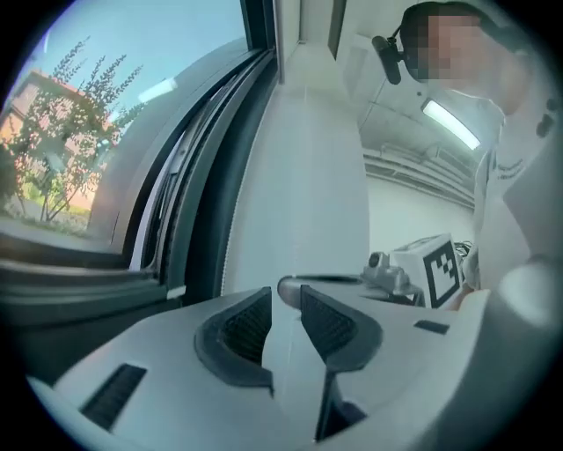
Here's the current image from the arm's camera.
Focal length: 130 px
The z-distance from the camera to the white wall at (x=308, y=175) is 225 mm.
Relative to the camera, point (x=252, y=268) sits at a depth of 198 mm.
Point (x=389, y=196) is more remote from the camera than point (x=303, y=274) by 1606 mm.
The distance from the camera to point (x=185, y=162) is 153 mm.
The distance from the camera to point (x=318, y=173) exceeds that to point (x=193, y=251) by 55 mm.
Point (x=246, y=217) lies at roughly 215 mm from the camera.
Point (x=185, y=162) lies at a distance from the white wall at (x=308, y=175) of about 197 mm.
